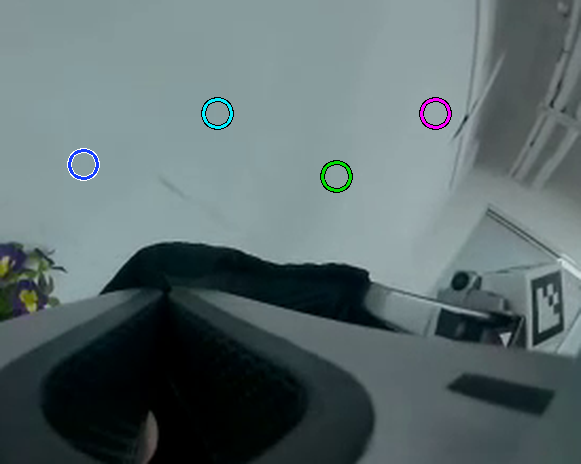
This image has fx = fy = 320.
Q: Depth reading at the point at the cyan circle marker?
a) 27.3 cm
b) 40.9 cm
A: b
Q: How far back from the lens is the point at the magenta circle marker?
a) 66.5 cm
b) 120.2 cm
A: b
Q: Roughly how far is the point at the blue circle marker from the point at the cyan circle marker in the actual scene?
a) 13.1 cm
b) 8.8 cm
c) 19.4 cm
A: c
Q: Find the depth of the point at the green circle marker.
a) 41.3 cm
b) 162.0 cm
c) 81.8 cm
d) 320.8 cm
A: c
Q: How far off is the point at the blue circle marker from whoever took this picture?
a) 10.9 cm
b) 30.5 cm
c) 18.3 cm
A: b
